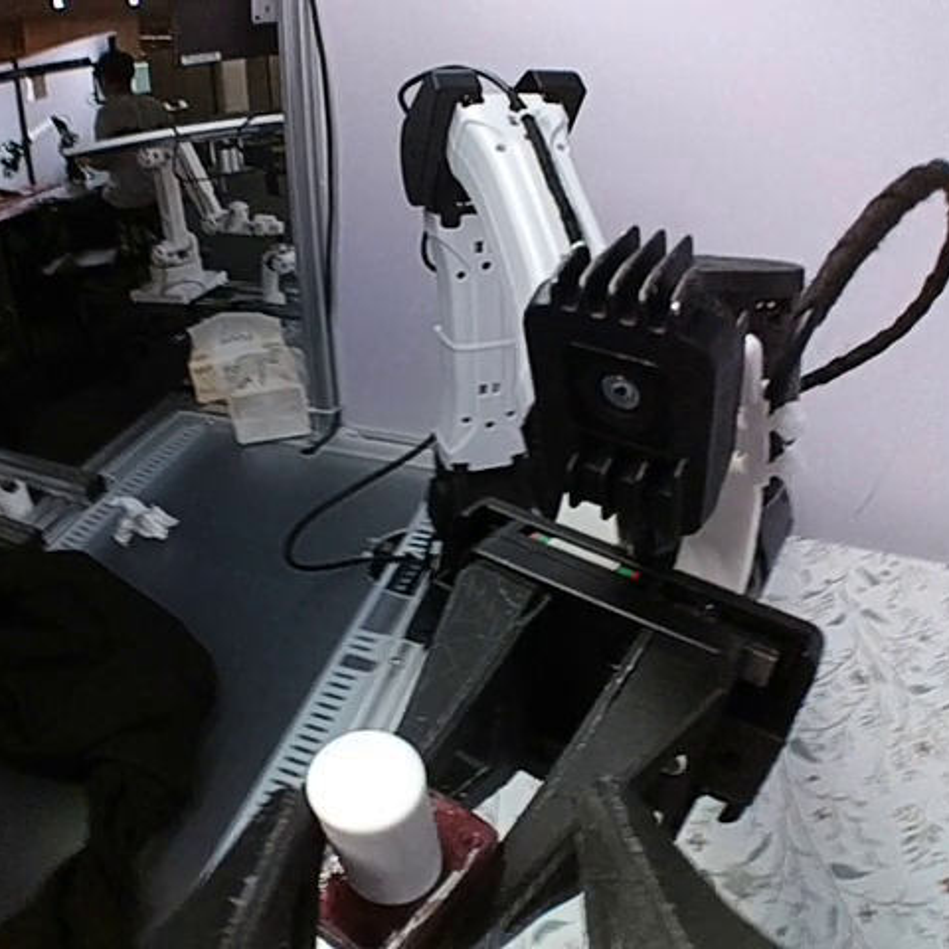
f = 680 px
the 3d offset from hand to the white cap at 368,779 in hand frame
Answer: left 0.010 m, then up 0.017 m, then back 0.007 m
